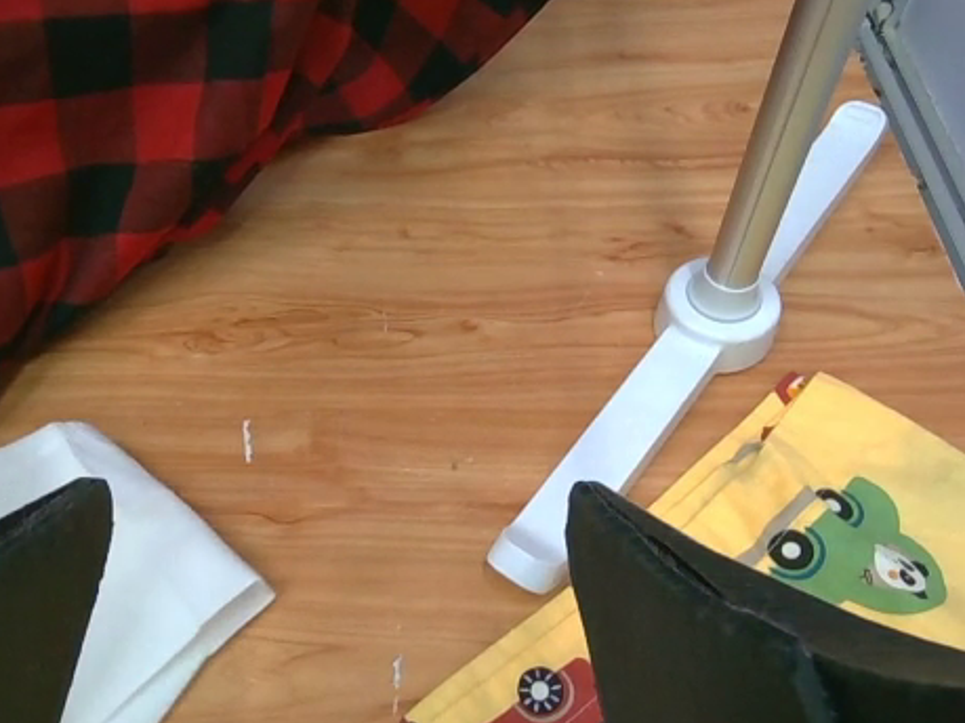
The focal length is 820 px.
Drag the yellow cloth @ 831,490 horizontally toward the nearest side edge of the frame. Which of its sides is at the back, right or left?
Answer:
left
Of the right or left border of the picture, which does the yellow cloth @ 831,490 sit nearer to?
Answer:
right
